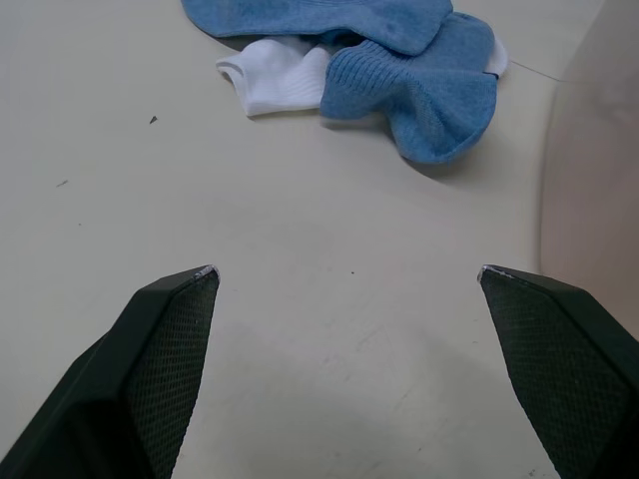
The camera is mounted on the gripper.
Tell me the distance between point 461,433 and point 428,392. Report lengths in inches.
About 0.7 inches.

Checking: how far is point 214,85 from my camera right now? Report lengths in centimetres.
About 24.9 centimetres.

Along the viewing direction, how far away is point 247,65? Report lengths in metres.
About 0.250 metres.

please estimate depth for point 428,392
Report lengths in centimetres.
About 14.9 centimetres.

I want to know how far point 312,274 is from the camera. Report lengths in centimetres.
About 17.6 centimetres.

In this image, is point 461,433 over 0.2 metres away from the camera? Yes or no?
No.

